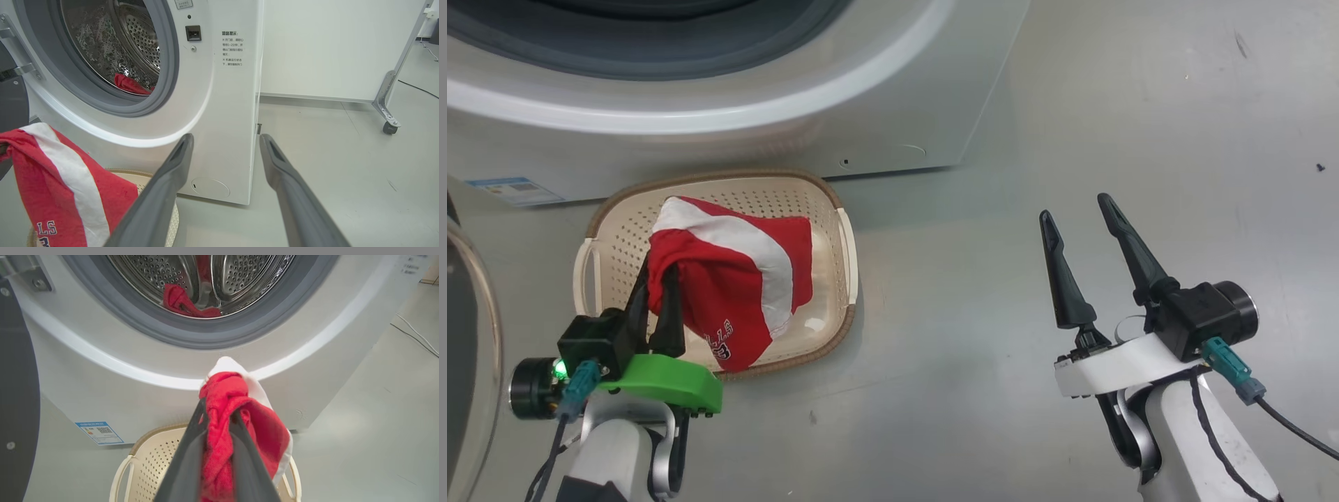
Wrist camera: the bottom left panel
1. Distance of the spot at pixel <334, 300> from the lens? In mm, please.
221 mm
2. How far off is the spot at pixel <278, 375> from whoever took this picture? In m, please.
0.288 m
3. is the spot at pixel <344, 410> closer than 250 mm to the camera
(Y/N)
N
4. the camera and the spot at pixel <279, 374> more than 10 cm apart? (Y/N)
Y
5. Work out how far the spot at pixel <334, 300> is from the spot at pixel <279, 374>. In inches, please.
5.1 in
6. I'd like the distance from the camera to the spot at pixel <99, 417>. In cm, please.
31.9 cm
